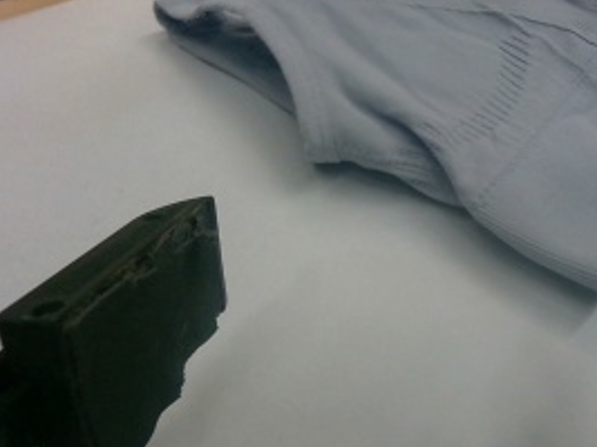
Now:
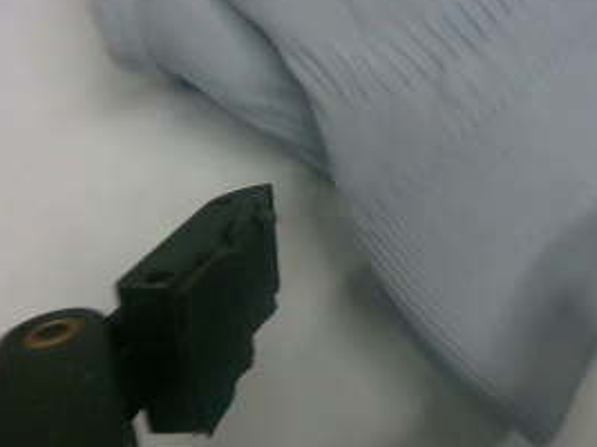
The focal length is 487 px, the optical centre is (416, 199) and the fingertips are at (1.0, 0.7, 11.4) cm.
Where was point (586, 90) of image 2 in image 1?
[571, 134]
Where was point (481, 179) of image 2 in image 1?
[533, 176]
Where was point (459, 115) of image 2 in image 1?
[509, 148]
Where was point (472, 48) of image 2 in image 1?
[502, 120]
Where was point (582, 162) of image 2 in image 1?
[583, 167]
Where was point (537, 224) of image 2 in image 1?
[571, 194]
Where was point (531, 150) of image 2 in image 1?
[553, 162]
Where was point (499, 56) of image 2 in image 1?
[519, 122]
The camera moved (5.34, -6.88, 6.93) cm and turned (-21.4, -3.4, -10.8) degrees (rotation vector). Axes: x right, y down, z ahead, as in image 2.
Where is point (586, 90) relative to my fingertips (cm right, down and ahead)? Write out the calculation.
Same point in image 1: (571, 134)
Lens distortion: small
With the camera's turn undone = (571, 134) rotated by (21.4, 3.4, 10.8) degrees = (654, -34)
Disparity in y = -34 − 90 = -124 px
Pixels from centre = -34 − 199 = -233 px
Depth = (focal length × move down − pixels from centre × move ahead) ÷ disparity = (487 × (-6.88) − (-233) × 6.93) ÷ (-124) = (-3350.56 − (-1614.69)) ÷ (-124) = -1735.87 ÷ (-124) = 14.0 cm
Right of the camera = (x − centre x) × depth ÷ focal length = (586 − 416) × 14.0 ÷ 487 = 4.9 cm
Down from the camera = (y − centre y) × depth ÷ focal length = (90 − 199) × 14.0 ÷ 487 = -3.1 cm
From the fingertips = (right, down, depth) − fingertips = (4.9, -3.1, 14.0) − (1.0, 0.7, 11.4) = (3.9, -3.8, 2.6) cm
If I closed now, would that point be between the fingertips? no
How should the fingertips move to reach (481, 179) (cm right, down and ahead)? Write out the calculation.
Same point in image 1: (533, 176)
Lens distortion: small
With the camera's turn undone = (533, 176) rotated by (21.4, 3.4, 10.8) degrees = (596, 9)
Disparity in y = 9 − 179 = -170 px
Pixels from centre = 9 − 199 = -190 px
Depth = (focal length × move down − pixels from centre × move ahead) ÷ disparity = (487 × (-6.88) − (-190) × 6.93) ÷ (-170) = (-3350.56 − (-1316.7)) ÷ (-170) = -2033.86 ÷ (-170) = 12.0 cm
Right of the camera = (x − centre x) × depth ÷ focal length = (481 − 416) × 12.0 ÷ 487 = 1.6 cm
Down from the camera = (y − centre y) × depth ÷ focal length = (179 − 199) × 12.0 ÷ 487 = -0.5 cm
From the fingertips = (right, down, depth) − fingertips = (1.6, -0.5, 12.0) − (1.0, 0.7, 11.4) = (0.6, -1.2, 0.6) cm
If I closed now, would that point be between the fingertips? maybe
